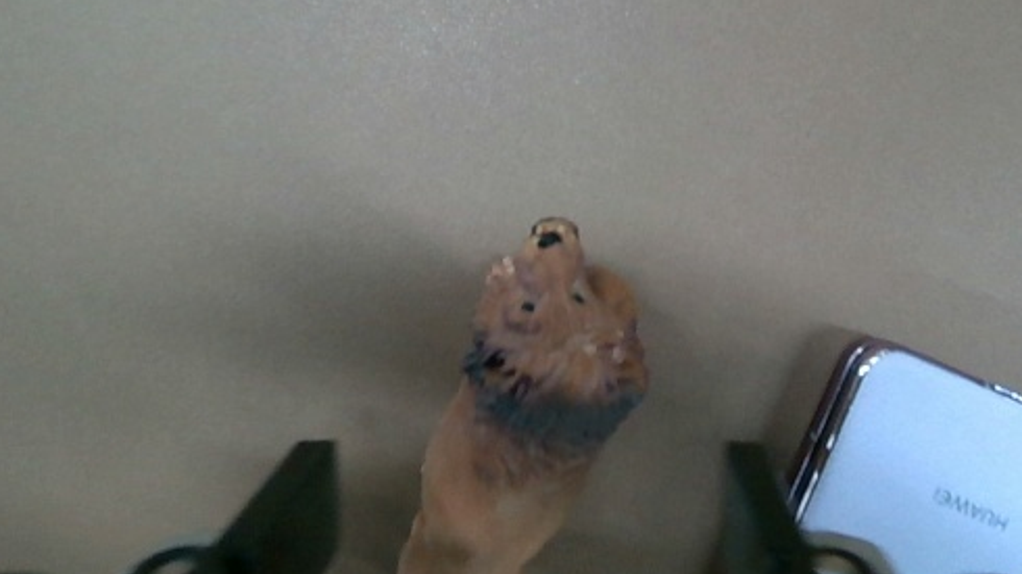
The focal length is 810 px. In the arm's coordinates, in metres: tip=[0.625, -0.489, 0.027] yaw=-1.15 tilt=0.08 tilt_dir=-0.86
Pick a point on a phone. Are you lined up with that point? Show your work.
Phone: at (925, 462)
Spot straight below the gripper: (531, 473)
Offset right in the image ≈ 0.086 m
Offset up in the image ≈ -0.004 m
Image right, in the arm's axes = (cos(yaw), sin(yaw)) = (cos(-1.15), sin(-1.15)) = (0.408, -0.913)
Image up, in the arm's axes = (-sin(yaw), cos(yaw)) = (0.913, 0.408)
Move = offset right * image right + offset up * image up = 0.086 * (0.408, -0.913) + (-0.004) * (0.913, 0.408) = (0.031, -0.080) m
Goal = tip + move = (0.625, -0.489) + (0.031, -0.080) = (0.656, -0.569) m
Length of the move = sqrt(0.031^2 + (-0.080)^2) = 0.086 m
Lined up (within 0.02 m)? 0.086 >= 0.02, so no
